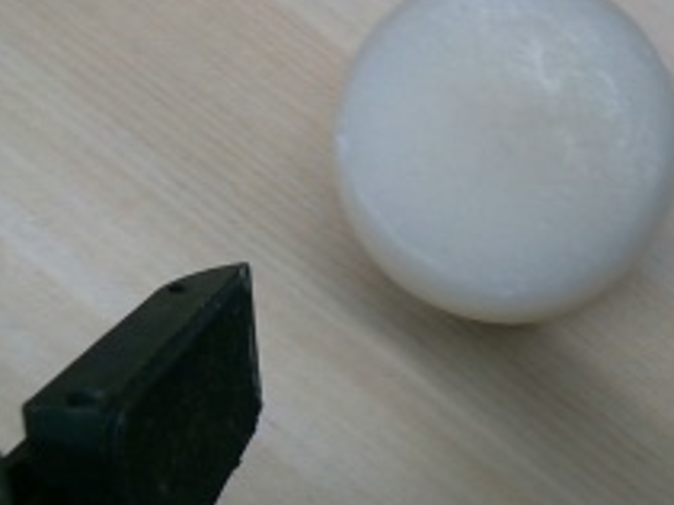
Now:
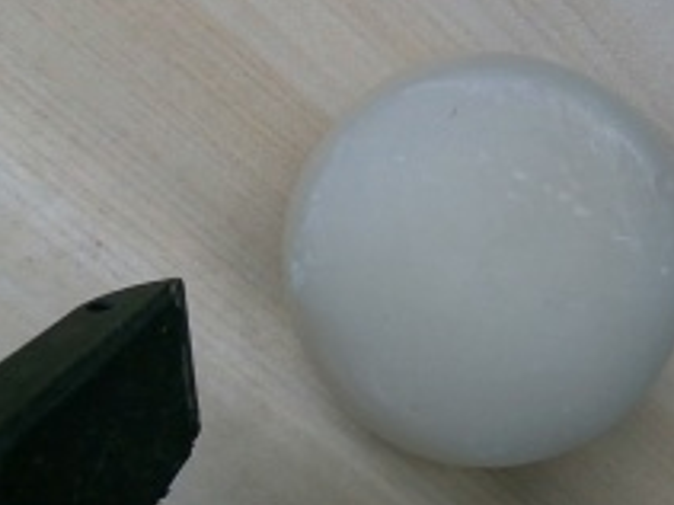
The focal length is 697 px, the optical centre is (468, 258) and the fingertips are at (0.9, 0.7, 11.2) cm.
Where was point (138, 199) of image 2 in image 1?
[214, 147]
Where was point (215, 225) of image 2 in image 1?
[276, 163]
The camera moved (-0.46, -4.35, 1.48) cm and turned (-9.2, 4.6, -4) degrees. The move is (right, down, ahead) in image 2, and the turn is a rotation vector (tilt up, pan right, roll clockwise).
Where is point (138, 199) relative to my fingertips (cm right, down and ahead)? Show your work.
Same point in image 1: (214, 147)
Lens distortion: small
Without the rotation = (214, 147) rotated by (9.2, -4.6, 4) degrees = (149, 1)
Disparity in y = 1 − 199 = -198 px
Pixels from centre = 1 − 258 = -257 px
Depth = (focal length × move down − pixels from centre × move ahead) / disparity = (697 × (-4.35) − (-257) × 1.48) / (-198) = (-3031.95 − (-380.36)) / (-198) = -2651.59 / (-198) = 13.4 cm
Right of the camera = (x − centre x) × depth / focal length = (138 − 468) × 13.4 / 697 = -6.3 cm
Down from the camera = (y − centre y) × depth / focal length = (199 − 258) × 13.4 / 697 = -1.1 cm
Offset = (right, down, depth) − fingertips = (-6.3, -1.1, 13.4) − (0.9, 0.7, 11.2) = (-7.2, -1.8, 2.2) cm
Between the fingers? no
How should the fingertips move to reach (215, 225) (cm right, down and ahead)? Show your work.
Same point in image 1: (276, 163)
Lens distortion: small
Without the rotation = (276, 163) rotated by (9.2, -4.6, 4) degrees = (217, 25)
Disparity in y = 25 − 225 = -200 px
Pixels from centre = 25 − 258 = -233 px
Depth = (focal length × move down − pixels from centre × move ahead) / disparity = (697 × (-4.35) − (-233) × 1.48) / (-200) = (-3031.95 − (-344.84)) / (-200) = -2687.11 / (-200) = 13.4 cm
Right of the camera = (x − centre x) × depth / focal length = (215 − 468) × 13.4 / 697 = -4.9 cm
Down from the camera = (y − centre y) × depth / focal length = (225 − 258) × 13.4 / 697 = -0.6 cm
Offset = (right, down, depth) − fingertips = (-4.9, -0.6, 13.4) − (0.9, 0.7, 11.2) = (-5.8, -1.3, 2.2) cm
Between the fingers? no
